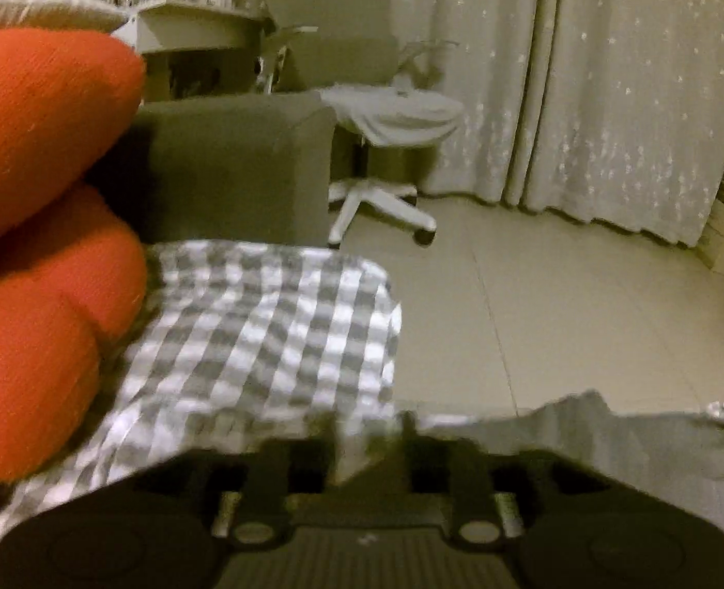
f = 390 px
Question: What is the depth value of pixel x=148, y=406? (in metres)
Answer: 0.192

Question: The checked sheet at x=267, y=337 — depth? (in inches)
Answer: 11.2

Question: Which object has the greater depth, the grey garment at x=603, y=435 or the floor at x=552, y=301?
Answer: floor

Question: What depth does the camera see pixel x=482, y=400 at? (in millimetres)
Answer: 737

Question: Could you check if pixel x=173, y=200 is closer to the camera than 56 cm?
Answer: yes

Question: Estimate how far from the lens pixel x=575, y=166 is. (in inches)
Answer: 55.9

